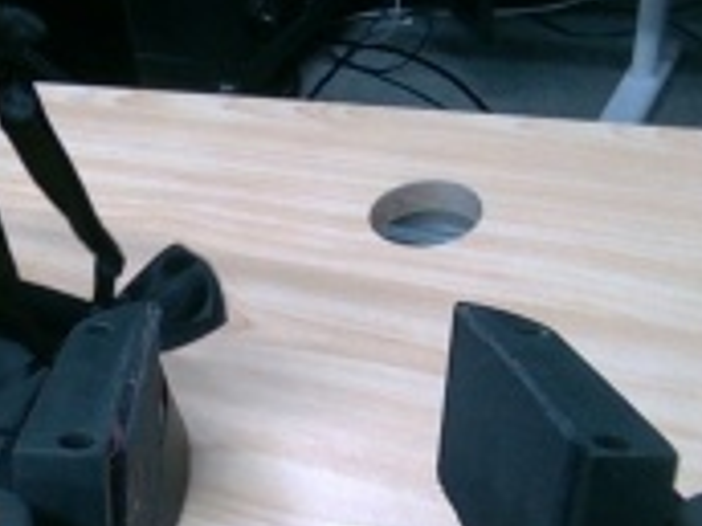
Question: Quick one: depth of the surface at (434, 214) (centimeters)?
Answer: About 43.5 cm from the camera.

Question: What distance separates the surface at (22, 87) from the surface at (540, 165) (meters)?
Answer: About 0.257 m apart.

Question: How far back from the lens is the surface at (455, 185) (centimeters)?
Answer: 42.5 cm or so.

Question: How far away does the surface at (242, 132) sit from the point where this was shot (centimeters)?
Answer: 48.7 cm.

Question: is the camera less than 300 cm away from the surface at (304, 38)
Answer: Yes.

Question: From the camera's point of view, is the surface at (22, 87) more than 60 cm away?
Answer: No.

